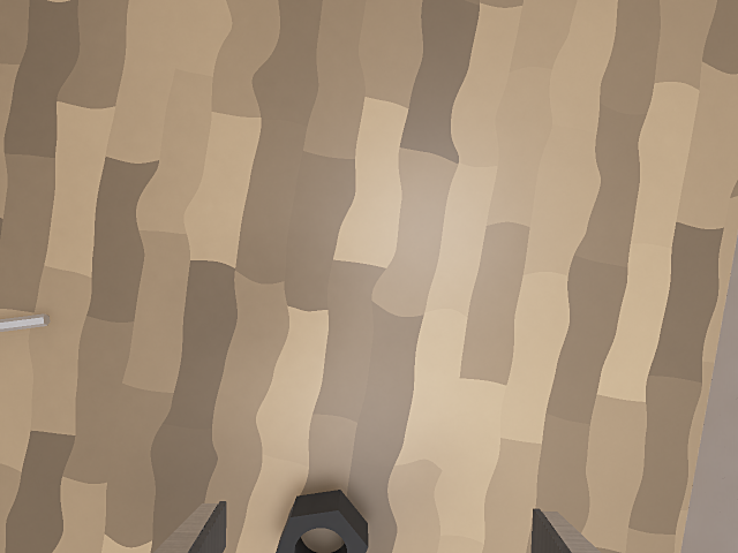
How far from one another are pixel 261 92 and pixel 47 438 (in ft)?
0.660

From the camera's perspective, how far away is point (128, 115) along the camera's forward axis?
23.5cm

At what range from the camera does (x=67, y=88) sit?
234 millimetres

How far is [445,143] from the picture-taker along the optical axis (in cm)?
23.7

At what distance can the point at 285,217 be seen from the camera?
0.780ft

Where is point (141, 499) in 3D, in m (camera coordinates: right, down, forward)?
(-0.114, 0.112, 0.242)

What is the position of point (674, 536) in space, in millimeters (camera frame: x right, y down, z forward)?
(155, 132, 245)

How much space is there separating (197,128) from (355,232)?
9.2cm

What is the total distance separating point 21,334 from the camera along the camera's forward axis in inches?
9.39

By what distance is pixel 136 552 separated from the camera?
0.243 metres

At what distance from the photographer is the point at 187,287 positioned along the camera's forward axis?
0.782 ft

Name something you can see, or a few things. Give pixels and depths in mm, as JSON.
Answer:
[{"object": "nut", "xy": [324, 515], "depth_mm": 222}]

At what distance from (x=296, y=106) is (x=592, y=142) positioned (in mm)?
146

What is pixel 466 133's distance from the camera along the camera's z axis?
9.33 inches

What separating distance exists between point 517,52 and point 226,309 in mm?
190
